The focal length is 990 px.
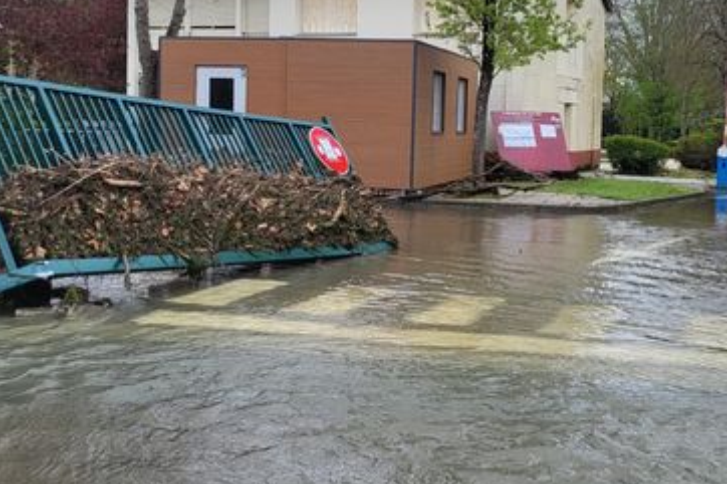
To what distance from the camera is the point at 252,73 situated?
2037cm

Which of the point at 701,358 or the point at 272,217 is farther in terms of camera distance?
the point at 272,217

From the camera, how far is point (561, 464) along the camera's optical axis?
4.34 m

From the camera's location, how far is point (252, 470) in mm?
4319

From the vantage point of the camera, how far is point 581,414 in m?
5.05

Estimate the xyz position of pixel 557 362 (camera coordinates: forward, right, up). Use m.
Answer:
(6.14, 1.21, -0.75)

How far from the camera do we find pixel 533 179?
2355 cm

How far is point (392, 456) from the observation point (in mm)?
4465

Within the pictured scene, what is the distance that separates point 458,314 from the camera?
25.4 ft

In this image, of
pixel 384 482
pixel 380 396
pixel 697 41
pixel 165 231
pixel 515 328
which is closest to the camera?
pixel 384 482

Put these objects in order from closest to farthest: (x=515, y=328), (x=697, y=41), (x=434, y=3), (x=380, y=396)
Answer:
(x=380, y=396) < (x=515, y=328) < (x=434, y=3) < (x=697, y=41)

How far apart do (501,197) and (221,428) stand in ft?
51.0

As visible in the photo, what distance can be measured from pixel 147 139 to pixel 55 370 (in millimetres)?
3821

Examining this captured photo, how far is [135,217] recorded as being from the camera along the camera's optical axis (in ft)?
27.4

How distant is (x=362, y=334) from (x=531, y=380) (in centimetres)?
160

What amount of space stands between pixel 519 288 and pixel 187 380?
4.14 meters

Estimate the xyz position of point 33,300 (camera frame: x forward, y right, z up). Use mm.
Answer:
(7932, -2557, -446)

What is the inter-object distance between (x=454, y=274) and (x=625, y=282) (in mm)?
1690

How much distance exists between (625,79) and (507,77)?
880 inches

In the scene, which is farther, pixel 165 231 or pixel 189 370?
pixel 165 231

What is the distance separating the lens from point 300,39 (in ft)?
65.8

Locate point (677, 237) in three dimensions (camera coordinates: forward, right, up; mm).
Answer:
(13849, 4481, 52)

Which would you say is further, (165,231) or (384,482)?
(165,231)
